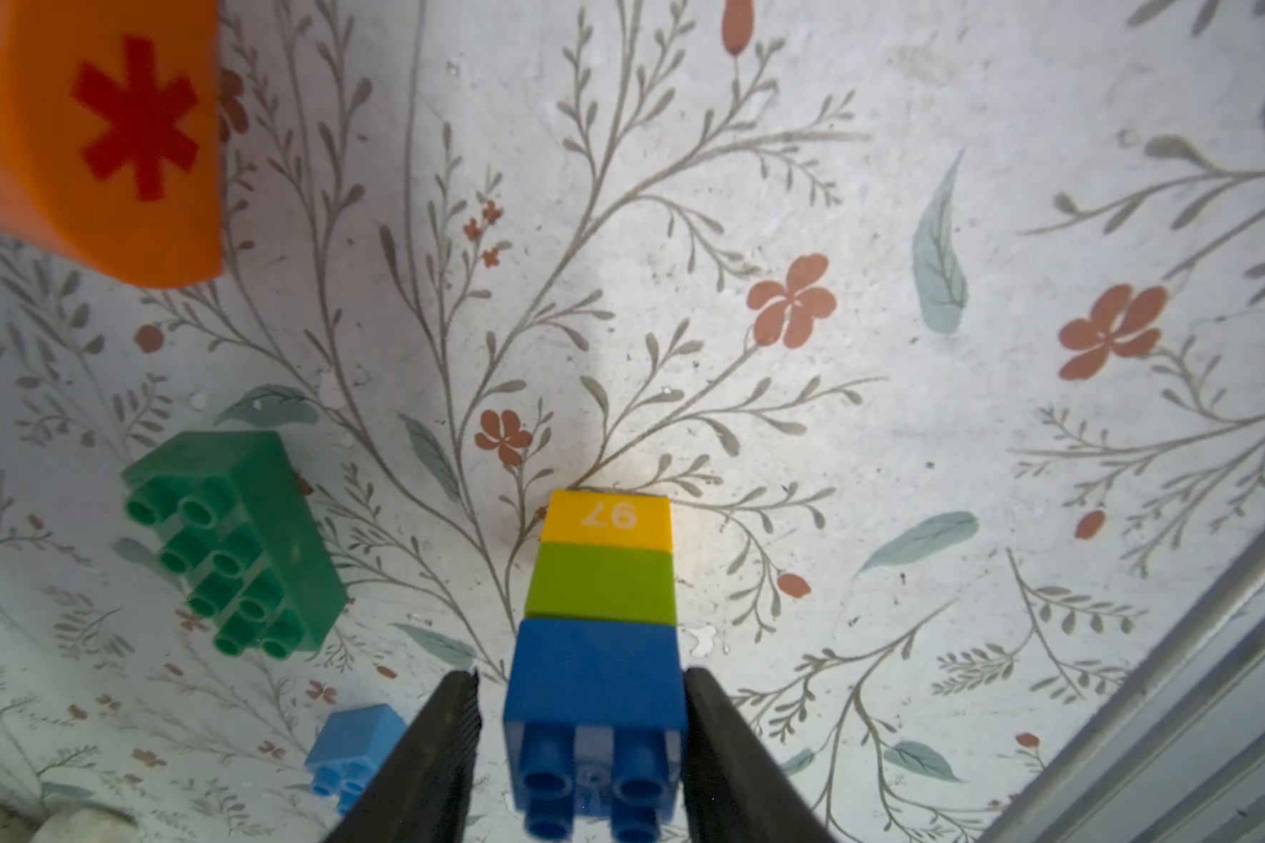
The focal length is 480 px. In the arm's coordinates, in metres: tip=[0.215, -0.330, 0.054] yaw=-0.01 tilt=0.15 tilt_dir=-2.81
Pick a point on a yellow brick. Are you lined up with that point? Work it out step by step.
Yellow brick: at (587, 518)
Spot straight below the gripper: (590, 694)
Gap right in the image ≈ -0.005 m
Gap up in the image ≈ 0.017 m
Image right, in the arm's axes = (cos(yaw), sin(yaw)) = (cos(-0.01), sin(-0.01)) = (1.000, -0.010)
Image up, in the arm's axes = (-sin(yaw), cos(yaw)) = (0.010, 1.000)
Move = gap right × image right + gap up × image up = -0.005 × (1.000, -0.010) + 0.017 × (0.010, 1.000) = (-0.005, 0.017) m
Target = tip + move = (0.215, -0.330) + (-0.005, 0.017) = (0.210, -0.313) m
Distance to move = √((-0.005)² + 0.017²) = 0.018 m
Lined up (within 0.02 m)? 0.018 < 0.02, so yes
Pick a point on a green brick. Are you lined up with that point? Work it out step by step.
Green brick: at (216, 497)
Spot straight below the gripper: (590, 694)
Gap right in the image ≈ -0.092 m
Gap up in the image ≈ 0.021 m
Image right, in the arm's axes = (cos(yaw), sin(yaw)) = (cos(-0.01), sin(-0.01)) = (1.000, -0.010)
Image up, in the arm's axes = (-sin(yaw), cos(yaw)) = (0.010, 1.000)
Move = gap right × image right + gap up × image up = -0.092 × (1.000, -0.010) + 0.021 × (0.010, 1.000) = (-0.092, 0.022) m
Target = tip + move = (0.215, -0.330) + (-0.092, 0.022) = (0.123, -0.308) m
Distance to move = √((-0.092)² + 0.022²) = 0.095 m
Lined up (within 0.02 m)? 0.095 ≥ 0.02, so no
